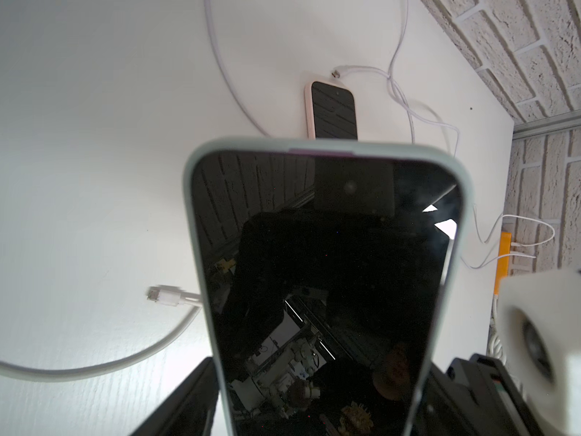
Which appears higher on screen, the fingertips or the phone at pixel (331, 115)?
The phone at pixel (331, 115) is higher in the image.

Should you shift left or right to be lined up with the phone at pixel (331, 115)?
Right, I think.

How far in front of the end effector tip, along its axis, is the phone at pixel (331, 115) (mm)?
Still 268 mm.

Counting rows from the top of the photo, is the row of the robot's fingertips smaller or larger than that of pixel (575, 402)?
The row number is smaller for the robot's fingertips.

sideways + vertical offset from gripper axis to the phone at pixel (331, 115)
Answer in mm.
It's 17 mm to the right and 64 mm up.

